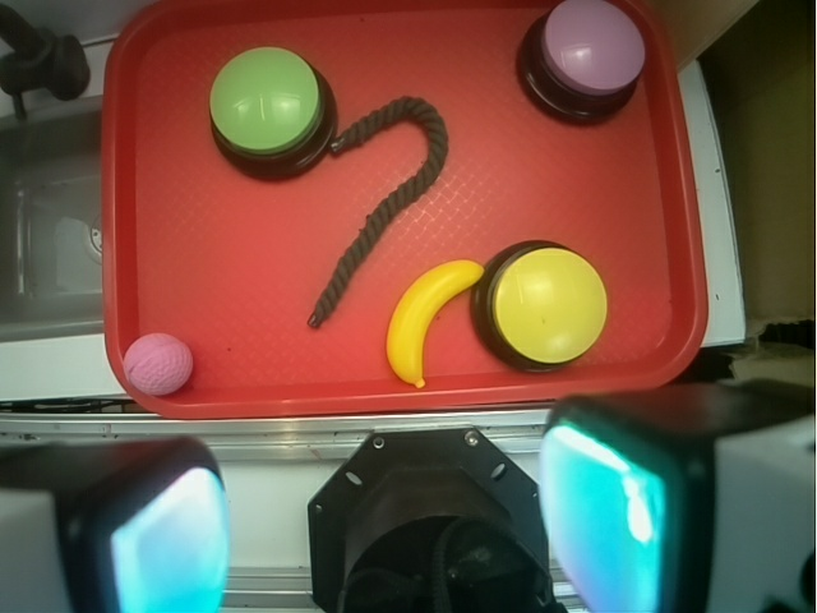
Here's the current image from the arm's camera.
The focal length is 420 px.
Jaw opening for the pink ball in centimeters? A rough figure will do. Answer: It's about 4 cm across.
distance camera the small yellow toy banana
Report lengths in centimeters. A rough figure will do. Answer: Close to 27 cm.
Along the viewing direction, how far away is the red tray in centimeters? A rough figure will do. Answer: It's roughly 29 cm from the lens.
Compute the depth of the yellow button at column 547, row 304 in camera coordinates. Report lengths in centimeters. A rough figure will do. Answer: Roughly 25 cm from the viewpoint.
